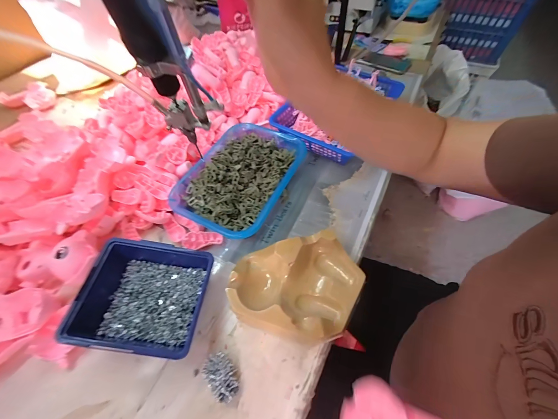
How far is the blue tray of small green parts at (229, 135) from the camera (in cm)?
49.5
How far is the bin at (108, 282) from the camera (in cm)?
36.4
